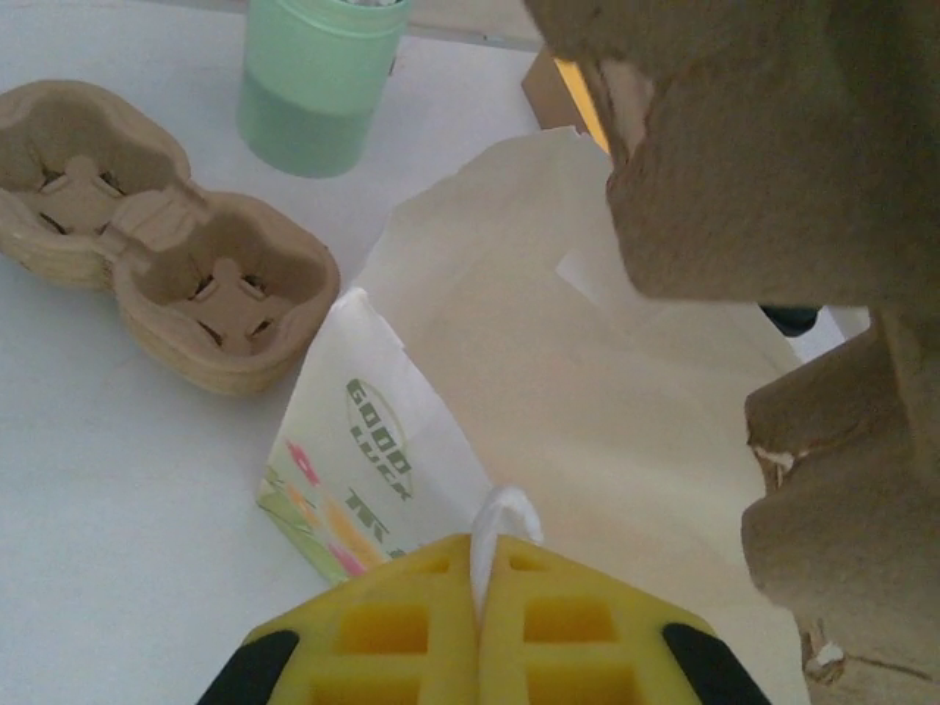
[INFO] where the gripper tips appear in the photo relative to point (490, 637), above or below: above
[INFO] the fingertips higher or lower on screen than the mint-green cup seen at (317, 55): lower
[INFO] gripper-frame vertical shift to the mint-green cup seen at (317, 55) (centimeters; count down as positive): -8.4
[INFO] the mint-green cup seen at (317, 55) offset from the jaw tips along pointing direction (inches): 13.7
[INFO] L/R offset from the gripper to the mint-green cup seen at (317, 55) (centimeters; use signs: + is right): -10.3
